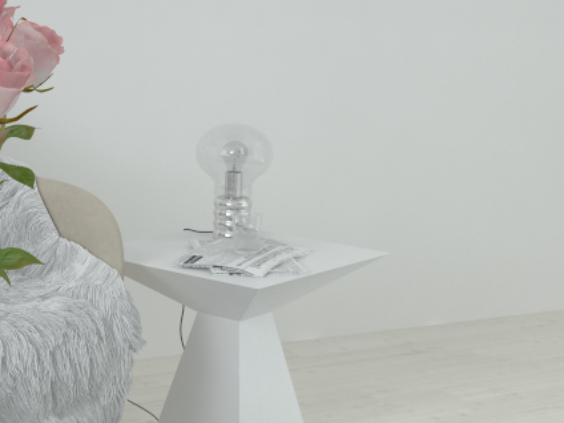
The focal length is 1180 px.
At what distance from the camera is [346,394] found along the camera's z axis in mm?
3348

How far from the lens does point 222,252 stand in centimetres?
260

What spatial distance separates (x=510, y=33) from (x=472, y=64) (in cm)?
19

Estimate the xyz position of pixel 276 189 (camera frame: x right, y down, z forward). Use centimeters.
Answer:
(-2, -7, 375)

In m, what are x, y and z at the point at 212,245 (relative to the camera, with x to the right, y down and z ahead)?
(-0.16, 0.08, 2.65)

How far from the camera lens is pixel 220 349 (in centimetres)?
265

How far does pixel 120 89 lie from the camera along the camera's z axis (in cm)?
344

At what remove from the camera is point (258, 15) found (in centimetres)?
362

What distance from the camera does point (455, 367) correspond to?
364 centimetres

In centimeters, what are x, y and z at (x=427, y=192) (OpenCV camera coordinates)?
(50, -7, 404)

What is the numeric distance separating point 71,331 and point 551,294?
256 cm

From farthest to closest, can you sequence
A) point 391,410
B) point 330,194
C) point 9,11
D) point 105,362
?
point 330,194
point 391,410
point 105,362
point 9,11

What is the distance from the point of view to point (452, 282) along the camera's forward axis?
4160 mm

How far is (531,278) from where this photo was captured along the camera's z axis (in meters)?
4.34

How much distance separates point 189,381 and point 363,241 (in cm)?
137

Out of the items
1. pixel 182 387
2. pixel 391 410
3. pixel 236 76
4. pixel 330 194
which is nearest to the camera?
pixel 182 387

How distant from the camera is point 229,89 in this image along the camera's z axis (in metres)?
3.61

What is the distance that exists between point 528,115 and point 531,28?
31cm

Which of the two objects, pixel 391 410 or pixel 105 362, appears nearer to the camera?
pixel 105 362

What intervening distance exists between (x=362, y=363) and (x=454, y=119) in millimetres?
949

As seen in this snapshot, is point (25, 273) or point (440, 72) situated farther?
point (440, 72)

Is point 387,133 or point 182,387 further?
point 387,133

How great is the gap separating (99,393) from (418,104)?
1958mm
